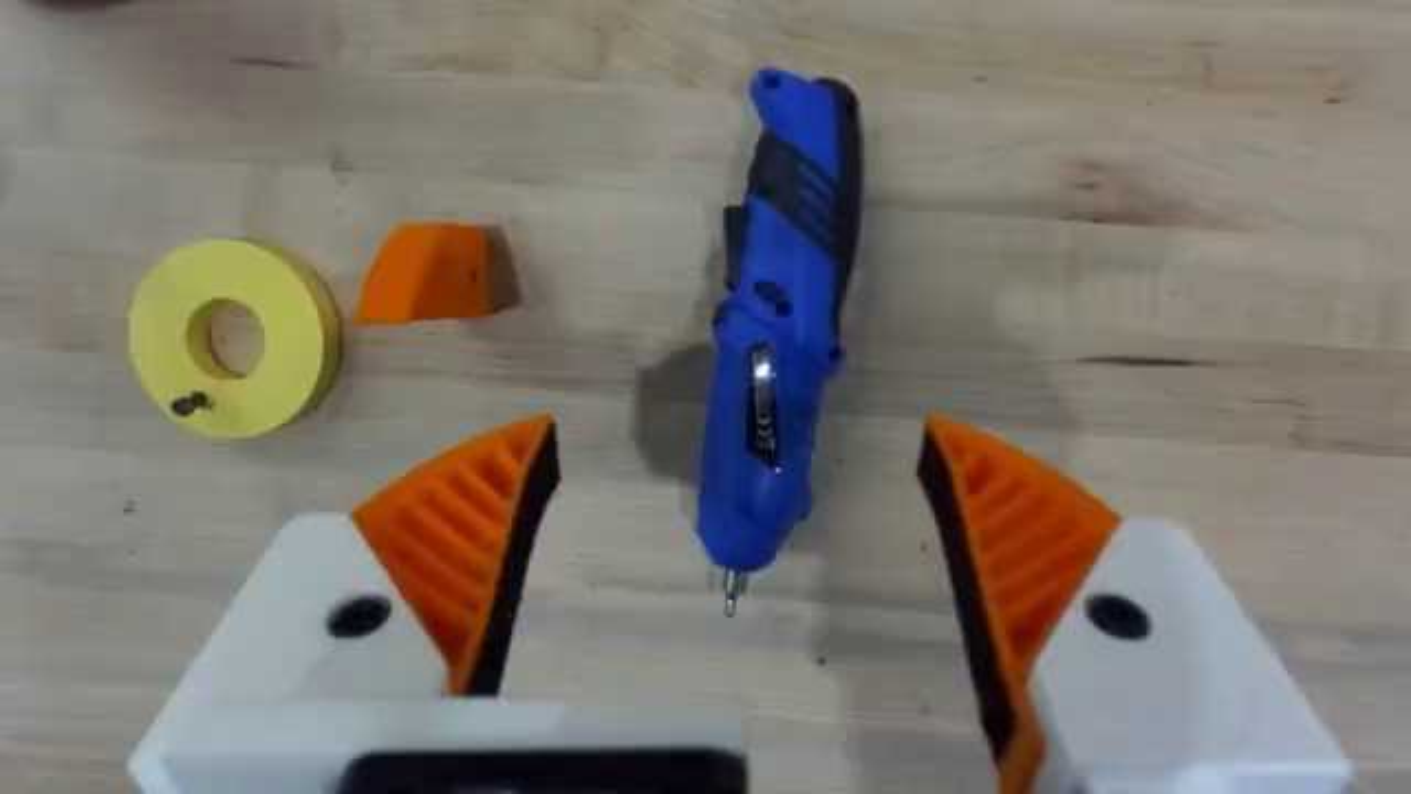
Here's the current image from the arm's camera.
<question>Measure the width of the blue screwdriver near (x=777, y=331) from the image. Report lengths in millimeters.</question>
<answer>53</answer>
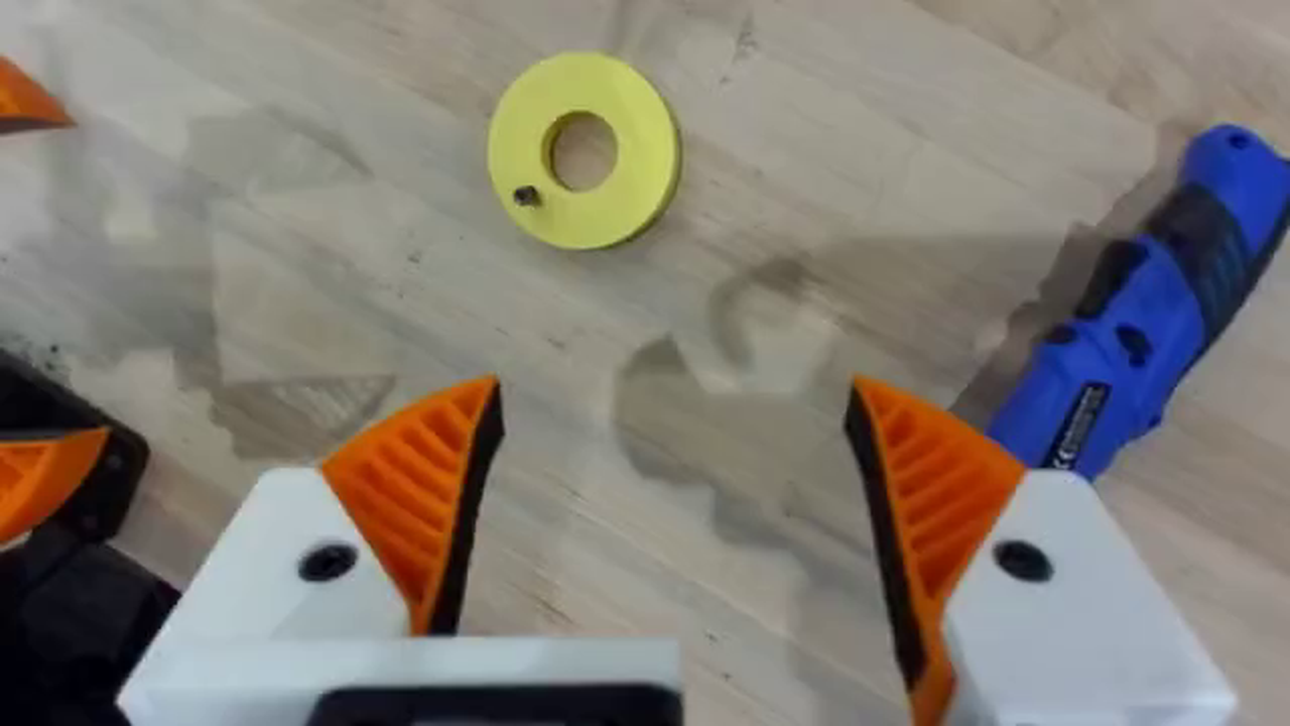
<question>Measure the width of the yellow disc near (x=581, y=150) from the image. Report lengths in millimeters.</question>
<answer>90</answer>
